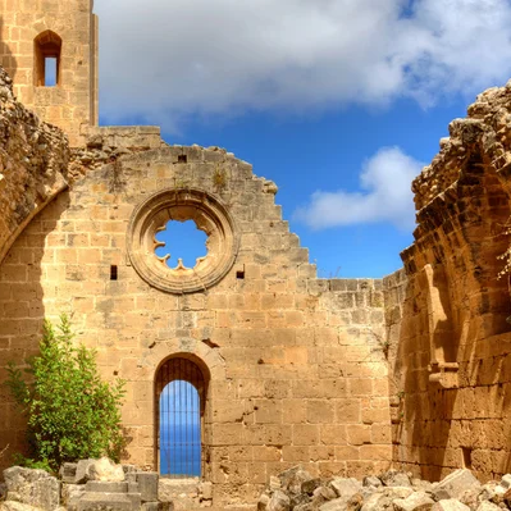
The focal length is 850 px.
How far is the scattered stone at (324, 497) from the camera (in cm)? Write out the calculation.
Edges: (312, 506), (335, 491)
True size ≈ 33.3 cm
Apparent size = √((335 - 312)² + (506 - 491)²) = 27 px
Depth = focal length · true size / apparent size = 850 · 33.3 / 27 = 1048.3 cm
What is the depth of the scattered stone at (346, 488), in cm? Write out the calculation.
Edges: (330, 483), (362, 485)
True size ≈ 38.4 cm
Apparent size = √((362 - 330)² + (485 - 483)²) = 32 px
Depth = focal length · true size / apparent size = 850 · 38.4 / 32 = 1020.0 cm
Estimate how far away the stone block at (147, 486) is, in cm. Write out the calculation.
Edges: (147, 471), (147, 501)
True size ≈ 36.5 cm
Apparent size = 501 - 471 = 30 px
Depth = focal length · true size / apparent size = 850 · 36.5 / 30 = 1034.2 cm
